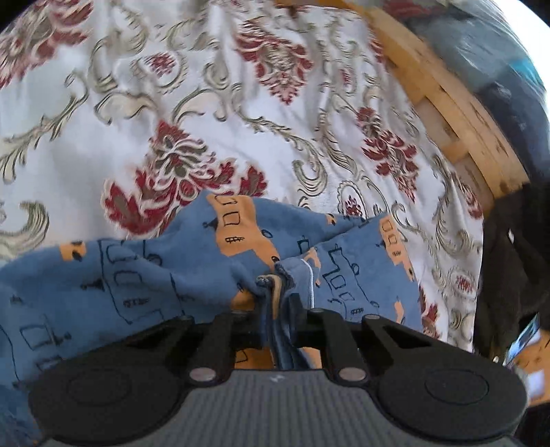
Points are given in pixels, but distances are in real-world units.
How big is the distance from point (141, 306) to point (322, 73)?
0.44 metres

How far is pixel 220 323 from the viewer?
0.09 metres

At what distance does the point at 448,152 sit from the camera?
0.53 metres

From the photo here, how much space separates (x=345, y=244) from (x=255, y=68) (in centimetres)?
26.8

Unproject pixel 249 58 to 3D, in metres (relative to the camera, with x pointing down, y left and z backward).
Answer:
(-0.250, 0.040, -0.290)

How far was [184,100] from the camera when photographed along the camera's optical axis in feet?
0.74

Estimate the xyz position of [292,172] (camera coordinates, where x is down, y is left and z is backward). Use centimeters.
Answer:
(-7.2, -1.5, -26.9)

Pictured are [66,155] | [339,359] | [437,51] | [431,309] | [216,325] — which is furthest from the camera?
[437,51]

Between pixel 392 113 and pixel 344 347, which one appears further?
pixel 392 113

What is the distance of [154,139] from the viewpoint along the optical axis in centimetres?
18.5

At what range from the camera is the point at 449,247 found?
0.41 m

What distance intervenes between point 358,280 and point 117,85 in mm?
292

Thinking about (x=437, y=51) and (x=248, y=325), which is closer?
(x=248, y=325)

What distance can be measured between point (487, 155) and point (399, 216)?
0.39 m

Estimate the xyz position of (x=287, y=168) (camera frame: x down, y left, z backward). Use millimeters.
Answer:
(-75, -11, -267)

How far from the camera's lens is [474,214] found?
0.40 m

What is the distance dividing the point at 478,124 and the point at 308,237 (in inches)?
24.52

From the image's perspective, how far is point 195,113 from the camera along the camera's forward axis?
0.24 m

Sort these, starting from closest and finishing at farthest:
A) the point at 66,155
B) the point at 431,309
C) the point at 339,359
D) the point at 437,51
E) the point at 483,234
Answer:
the point at 339,359, the point at 66,155, the point at 431,309, the point at 483,234, the point at 437,51

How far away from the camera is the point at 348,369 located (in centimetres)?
6.0

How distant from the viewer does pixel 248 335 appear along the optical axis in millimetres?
88

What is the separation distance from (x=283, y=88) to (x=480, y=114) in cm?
54.2

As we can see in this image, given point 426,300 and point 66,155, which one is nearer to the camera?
point 66,155
